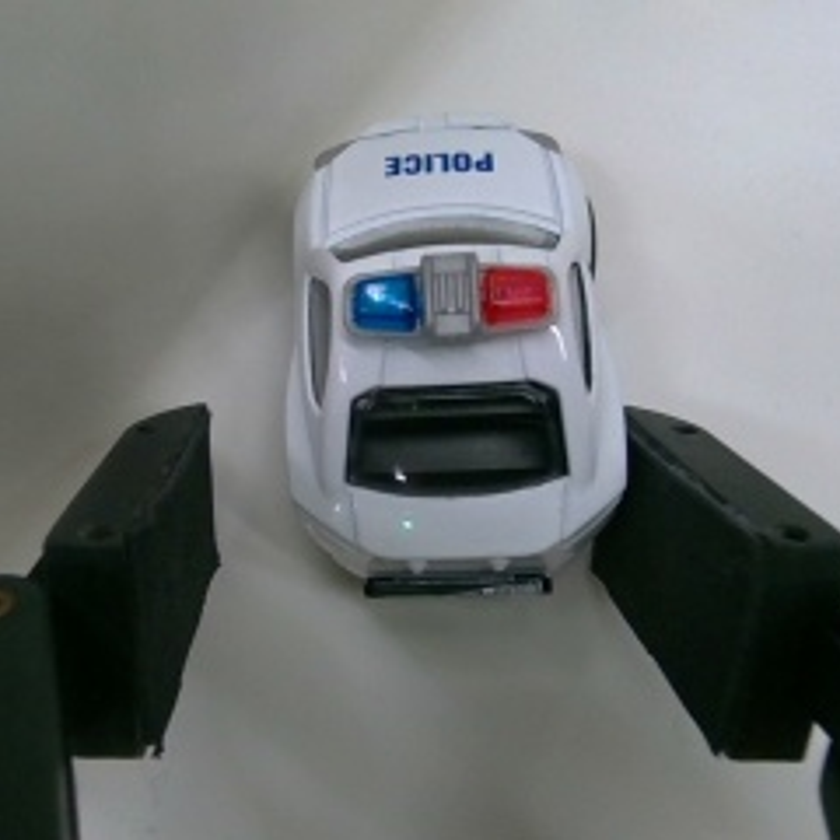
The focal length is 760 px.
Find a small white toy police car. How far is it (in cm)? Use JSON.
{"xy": [453, 397], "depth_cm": 8.2}
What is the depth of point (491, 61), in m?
0.12
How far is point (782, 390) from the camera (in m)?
0.11
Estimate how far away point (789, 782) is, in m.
0.10
